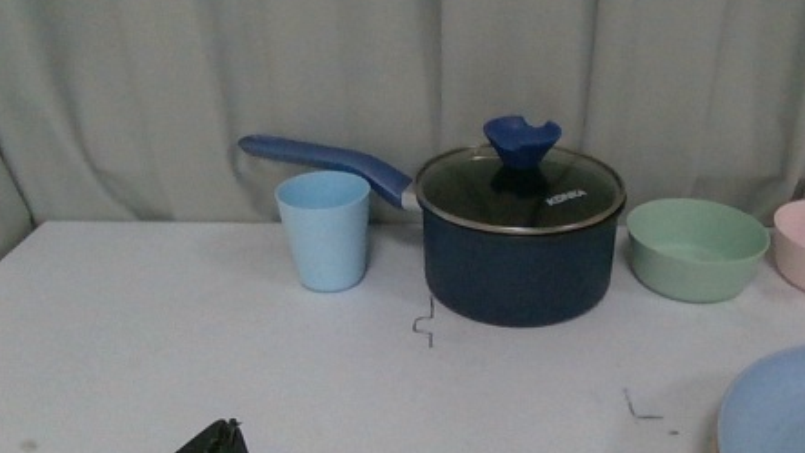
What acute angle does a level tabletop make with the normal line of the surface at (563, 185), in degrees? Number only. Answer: 87
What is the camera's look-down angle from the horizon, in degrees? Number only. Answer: 27
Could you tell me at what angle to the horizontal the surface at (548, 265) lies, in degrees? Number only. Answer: 84
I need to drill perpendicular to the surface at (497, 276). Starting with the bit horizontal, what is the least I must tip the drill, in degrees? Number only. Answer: 5
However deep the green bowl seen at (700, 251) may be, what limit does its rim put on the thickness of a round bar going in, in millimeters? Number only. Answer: 104
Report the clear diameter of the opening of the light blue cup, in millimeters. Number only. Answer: 67
